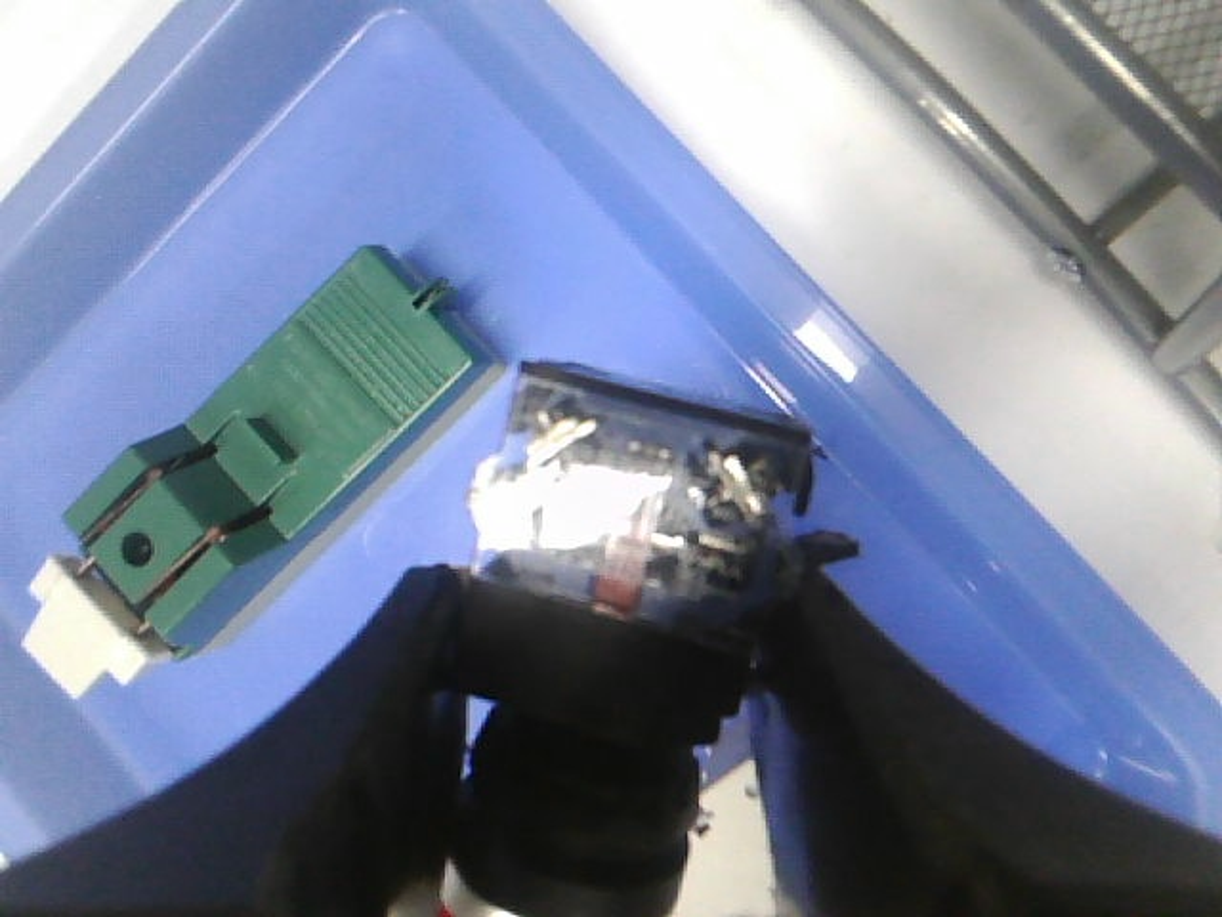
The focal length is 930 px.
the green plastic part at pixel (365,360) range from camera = 24.3 cm
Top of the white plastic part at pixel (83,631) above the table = 3.6 cm
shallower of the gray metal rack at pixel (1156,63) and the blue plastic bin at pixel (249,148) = the gray metal rack
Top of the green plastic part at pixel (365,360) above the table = 4.3 cm
